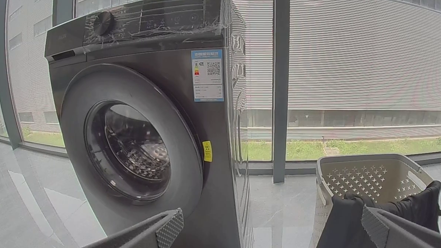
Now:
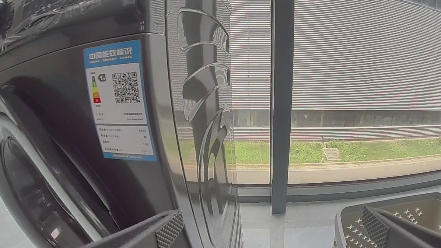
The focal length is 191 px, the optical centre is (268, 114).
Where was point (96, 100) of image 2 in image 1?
[196, 73]
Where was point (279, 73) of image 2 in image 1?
[280, 74]
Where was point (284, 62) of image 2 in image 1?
[284, 63]
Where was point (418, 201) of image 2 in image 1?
[382, 160]
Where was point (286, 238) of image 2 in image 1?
[285, 199]
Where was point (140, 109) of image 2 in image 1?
[219, 78]
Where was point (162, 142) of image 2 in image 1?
[227, 92]
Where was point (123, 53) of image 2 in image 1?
[213, 54]
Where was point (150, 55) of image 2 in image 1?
[225, 56]
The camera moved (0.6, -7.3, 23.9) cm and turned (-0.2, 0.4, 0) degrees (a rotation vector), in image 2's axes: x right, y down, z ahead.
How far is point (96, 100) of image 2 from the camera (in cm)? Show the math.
Same point in image 1: (196, 73)
Lens distortion: too large to triangulate
Estimated depth: about 13.9 cm
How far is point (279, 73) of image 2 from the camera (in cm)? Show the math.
Same point in image 1: (280, 74)
Lens distortion: small
Corrected for the turn = (280, 74) rotated by (0.2, -0.4, 0) degrees = (279, 73)
Parallax in x = 279 - 279 = 0 px, too small to triangulate
Estimated depth: about 64.0 cm
